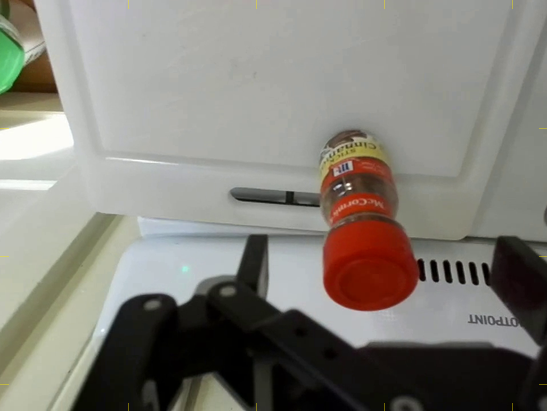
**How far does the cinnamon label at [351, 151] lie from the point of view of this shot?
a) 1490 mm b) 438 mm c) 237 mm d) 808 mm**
c

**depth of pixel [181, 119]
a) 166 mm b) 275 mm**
b

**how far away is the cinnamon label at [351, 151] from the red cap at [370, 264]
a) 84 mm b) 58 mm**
a

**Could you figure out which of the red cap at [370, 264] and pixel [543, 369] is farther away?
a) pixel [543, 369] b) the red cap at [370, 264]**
b

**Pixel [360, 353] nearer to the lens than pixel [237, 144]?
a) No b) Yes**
b

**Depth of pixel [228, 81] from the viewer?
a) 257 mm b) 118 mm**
a

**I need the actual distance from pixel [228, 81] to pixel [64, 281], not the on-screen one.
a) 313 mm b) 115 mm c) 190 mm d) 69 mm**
a

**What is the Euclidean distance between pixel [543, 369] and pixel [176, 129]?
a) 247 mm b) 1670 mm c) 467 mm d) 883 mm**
a

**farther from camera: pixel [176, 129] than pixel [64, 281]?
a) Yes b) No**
b

